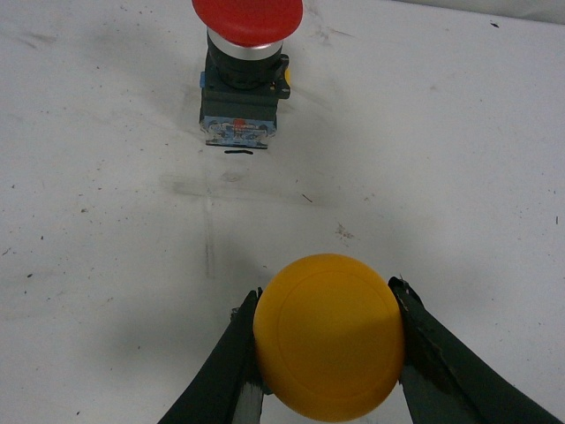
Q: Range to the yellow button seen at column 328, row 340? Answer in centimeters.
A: ~8.0 centimeters
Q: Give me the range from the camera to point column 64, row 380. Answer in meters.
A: ~0.134 meters
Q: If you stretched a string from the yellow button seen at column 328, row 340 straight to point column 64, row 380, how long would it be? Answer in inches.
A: ~4.5 inches
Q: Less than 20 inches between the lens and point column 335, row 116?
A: yes
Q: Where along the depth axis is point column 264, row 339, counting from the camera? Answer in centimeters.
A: ~7.9 centimeters
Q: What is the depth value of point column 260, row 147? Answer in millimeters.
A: ~185 millimeters
